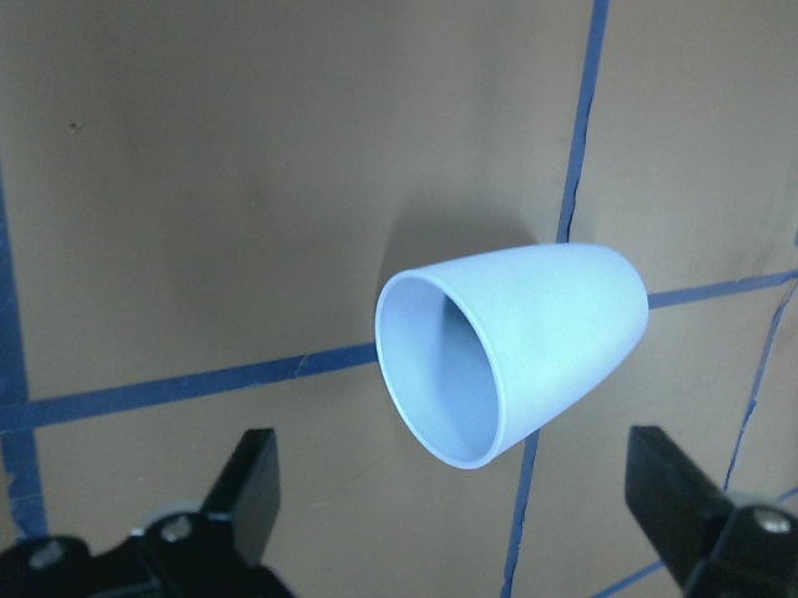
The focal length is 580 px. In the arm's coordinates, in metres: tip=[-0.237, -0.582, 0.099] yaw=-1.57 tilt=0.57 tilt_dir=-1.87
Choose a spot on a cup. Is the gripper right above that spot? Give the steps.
Cup: pixel (494, 339)
Going straight down, the gripper lands at: (315, 318)
Offset right in the image ≈ 0.040 m
Offset up in the image ≈ 0.007 m (measured in the arm's xy plane; from this camera angle, the point appears below the landing spot)
Image right, in the arm's axes = (cos(yaw), sin(yaw)) = (cos(-1.57), sin(-1.57)) = (0.001, -1.000)
Image up, in the arm's axes = (-sin(yaw), cos(yaw)) = (1.000, 0.001)
Move = offset right * image right + offset up * image up = 0.040 * (0.001, -1.000) + 0.007 * (1.000, 0.001) = (0.007, -0.040) m
Target = tip + move = (-0.237, -0.582) + (0.007, -0.040) = (-0.230, -0.622) m
Length of the move = sqrt(0.007^2 + (-0.040)^2) = 0.041 m
Lined up (within 0.02 m)? 0.041 >= 0.02, so no
